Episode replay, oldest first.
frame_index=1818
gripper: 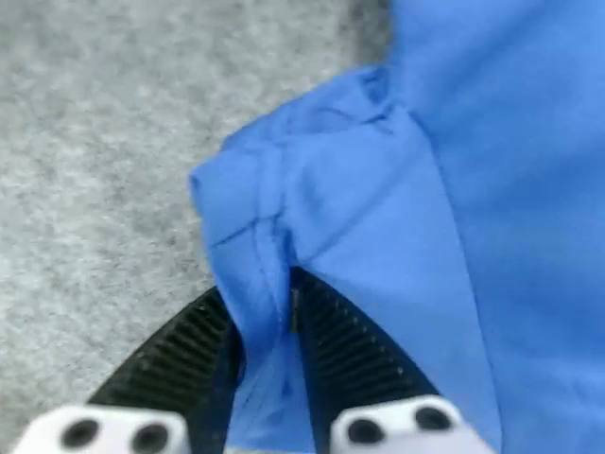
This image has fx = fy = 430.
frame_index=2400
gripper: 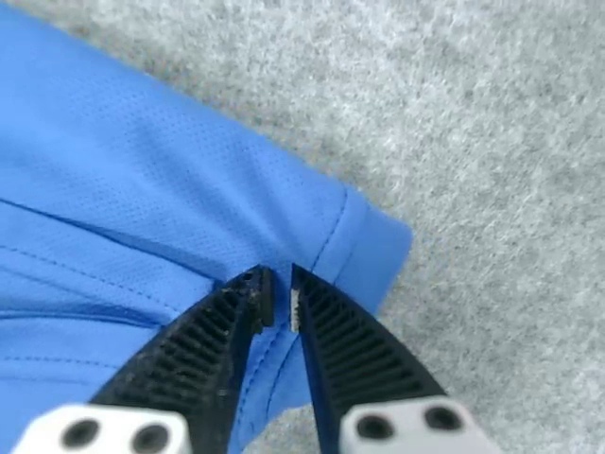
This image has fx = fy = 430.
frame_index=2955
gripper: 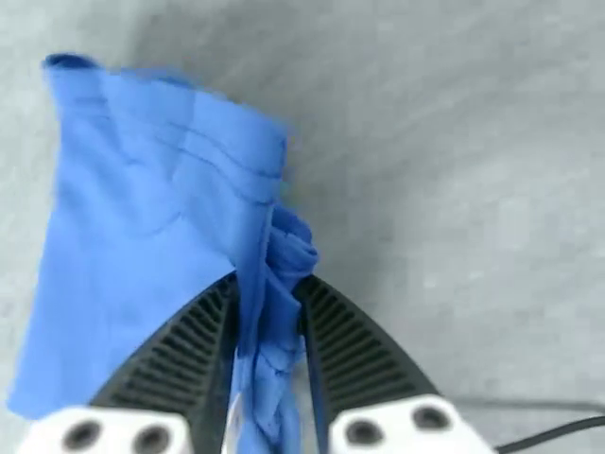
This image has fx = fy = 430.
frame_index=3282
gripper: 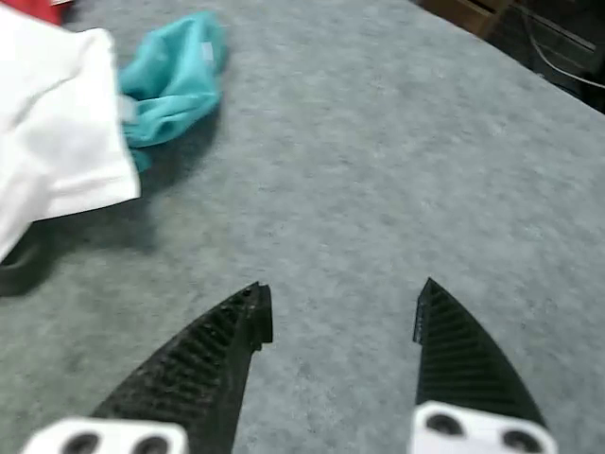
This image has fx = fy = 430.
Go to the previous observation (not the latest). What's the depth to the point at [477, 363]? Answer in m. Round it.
Around 0.18 m
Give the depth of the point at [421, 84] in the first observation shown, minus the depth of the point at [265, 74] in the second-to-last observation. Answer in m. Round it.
-0.09 m
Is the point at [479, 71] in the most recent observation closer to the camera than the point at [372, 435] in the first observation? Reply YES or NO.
NO
